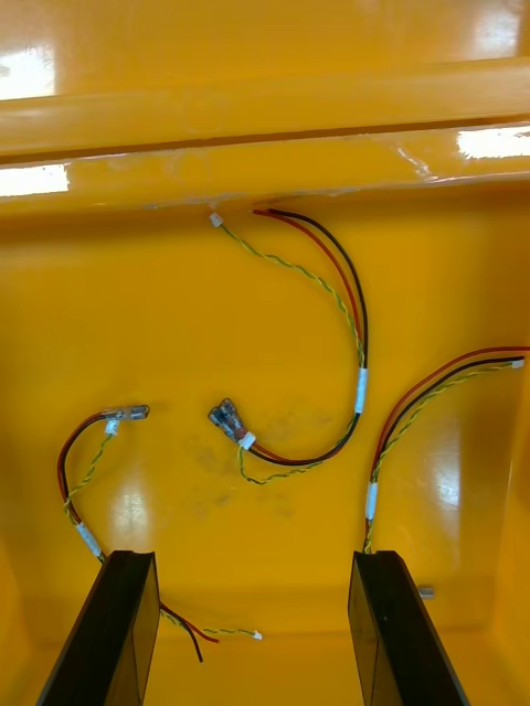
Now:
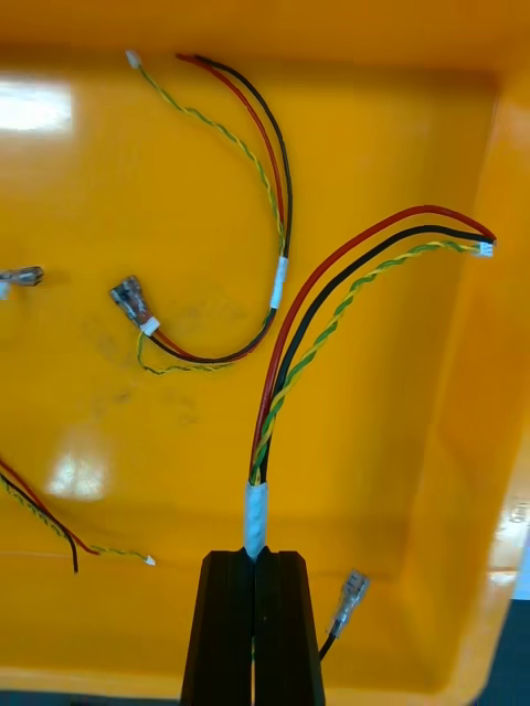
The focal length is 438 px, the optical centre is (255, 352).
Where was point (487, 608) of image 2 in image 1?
out of view
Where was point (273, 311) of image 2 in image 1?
[357, 415]
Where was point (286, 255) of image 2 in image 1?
[366, 366]
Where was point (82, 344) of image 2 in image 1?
[184, 460]
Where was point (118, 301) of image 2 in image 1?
[217, 424]
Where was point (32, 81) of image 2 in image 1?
[126, 248]
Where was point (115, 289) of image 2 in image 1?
[213, 413]
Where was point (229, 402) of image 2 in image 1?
[320, 493]
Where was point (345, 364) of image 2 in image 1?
[424, 450]
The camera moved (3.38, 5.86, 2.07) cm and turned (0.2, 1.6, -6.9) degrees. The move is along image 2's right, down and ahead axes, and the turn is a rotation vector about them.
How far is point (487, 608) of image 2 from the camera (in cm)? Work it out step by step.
Match in image 1: out of view, so can't triangulate
Estimated depth ~ 18.6 cm
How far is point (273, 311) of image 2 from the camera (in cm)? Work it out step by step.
Match in image 1: (357, 415)
Lens distortion: small
Without the rotation = (357, 415) rotated by (-0.2, -1.6, 6.9) degrees = (336, 427)
Parallax in y = 427 - 311 = 116 px
Pixels from centre = 427 - 352 = 75 px
Depth = (focal length * move down - pixels from centre * move ahead) / parallax = (438 * 5.86 - 75 * 2.07) / 116 = (2566.68 - 155.25) / 116 = 2411.43 / 116 = 20.8 cm
